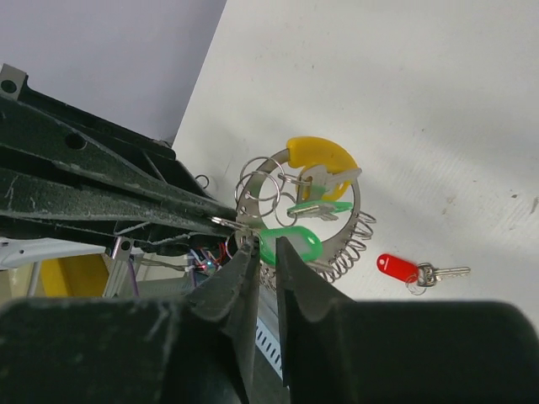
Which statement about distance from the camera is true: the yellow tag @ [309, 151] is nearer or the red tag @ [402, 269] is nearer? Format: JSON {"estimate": "the yellow tag is nearer"}
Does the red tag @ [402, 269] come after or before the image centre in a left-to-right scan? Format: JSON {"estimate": "after"}
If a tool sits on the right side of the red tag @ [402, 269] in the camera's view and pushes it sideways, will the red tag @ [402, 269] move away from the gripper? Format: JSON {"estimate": "no"}
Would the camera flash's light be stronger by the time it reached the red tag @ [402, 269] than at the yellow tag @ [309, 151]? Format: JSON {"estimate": "no"}
